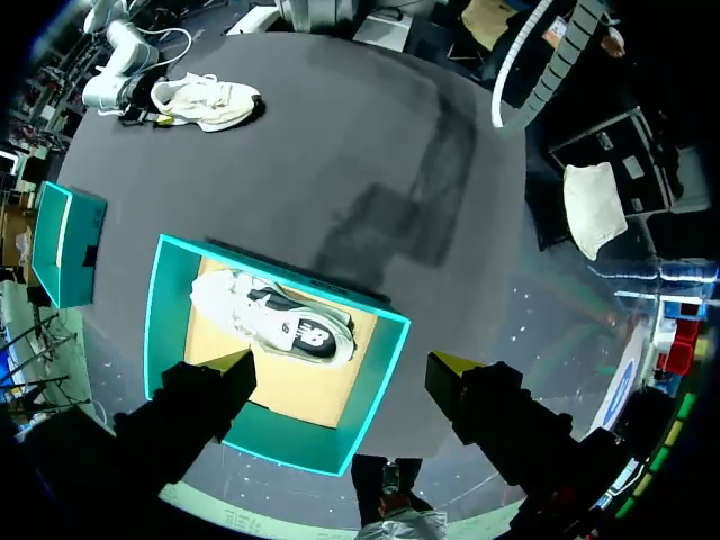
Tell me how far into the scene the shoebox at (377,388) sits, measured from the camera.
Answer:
30.2 cm.
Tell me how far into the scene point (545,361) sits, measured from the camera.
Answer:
126.9 cm.
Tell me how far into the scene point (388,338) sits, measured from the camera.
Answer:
33.5 cm.
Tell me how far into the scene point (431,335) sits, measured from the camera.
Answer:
43.9 cm.
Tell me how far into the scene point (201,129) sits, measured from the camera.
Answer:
39.3 cm.
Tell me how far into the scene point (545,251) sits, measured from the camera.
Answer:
124.2 cm.
